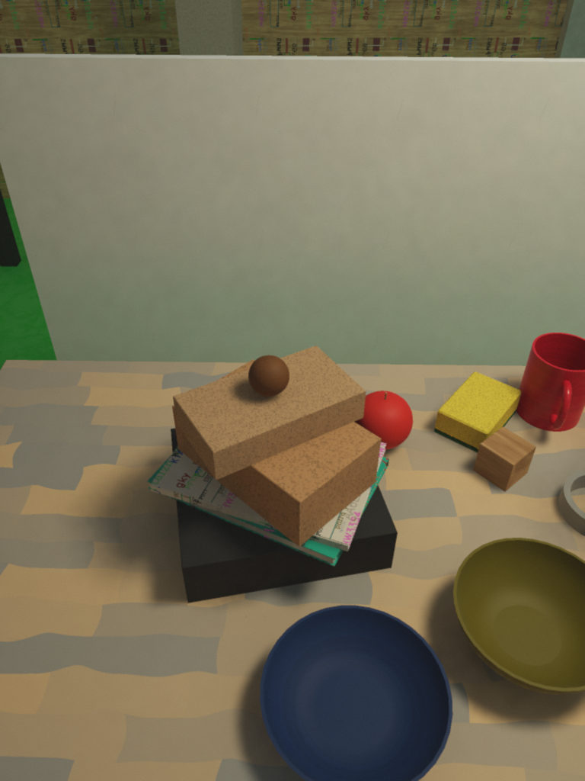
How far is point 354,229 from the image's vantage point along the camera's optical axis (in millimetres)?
1031

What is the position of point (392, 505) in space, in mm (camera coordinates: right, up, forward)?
(119, -136, 755)

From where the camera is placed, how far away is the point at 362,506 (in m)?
0.646

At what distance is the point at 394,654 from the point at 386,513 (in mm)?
137

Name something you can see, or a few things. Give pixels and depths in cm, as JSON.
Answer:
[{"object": "mug", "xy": [554, 383], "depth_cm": 81.0}]

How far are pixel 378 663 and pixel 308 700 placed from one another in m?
0.075

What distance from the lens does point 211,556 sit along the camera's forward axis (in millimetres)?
624

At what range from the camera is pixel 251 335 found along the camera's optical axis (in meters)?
1.166

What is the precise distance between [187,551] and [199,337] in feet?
1.980

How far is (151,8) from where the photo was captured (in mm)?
2875

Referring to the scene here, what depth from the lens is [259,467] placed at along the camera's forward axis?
598 millimetres

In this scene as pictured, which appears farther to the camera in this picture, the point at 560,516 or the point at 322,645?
the point at 560,516

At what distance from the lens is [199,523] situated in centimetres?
65.5

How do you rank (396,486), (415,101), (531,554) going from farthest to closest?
1. (415,101)
2. (396,486)
3. (531,554)

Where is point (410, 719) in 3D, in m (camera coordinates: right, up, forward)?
(0.104, -0.288, 0.558)

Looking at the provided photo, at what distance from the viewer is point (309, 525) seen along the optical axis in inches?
23.66

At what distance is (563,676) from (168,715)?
36.1cm

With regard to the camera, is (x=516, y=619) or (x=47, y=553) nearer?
(x=516, y=619)
